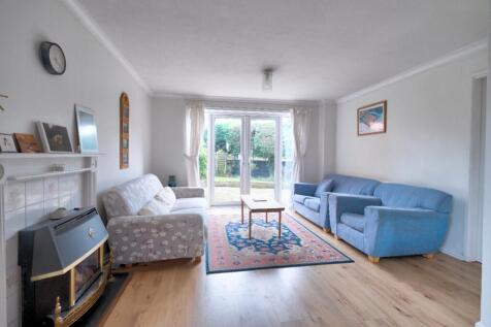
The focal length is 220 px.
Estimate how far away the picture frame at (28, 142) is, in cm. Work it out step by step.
Edge pixels: (13, 133), (40, 151)
Real size ~ 19.7 cm
Size in pixels = sqrt((40 - 13)**2 + (151 - 133)**2) = 32 px
Distance from the camera = focal length * real size / size in pixels = 220 * 19.7 / 32 = 135.4 cm
